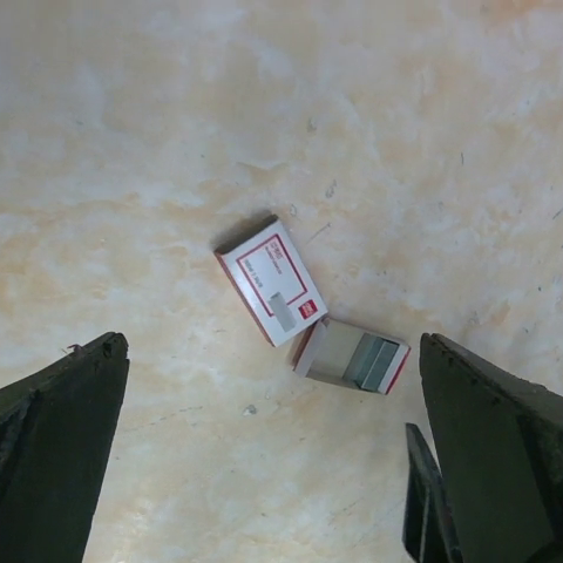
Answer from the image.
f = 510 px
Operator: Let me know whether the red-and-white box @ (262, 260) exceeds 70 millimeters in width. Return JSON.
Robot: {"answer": false}
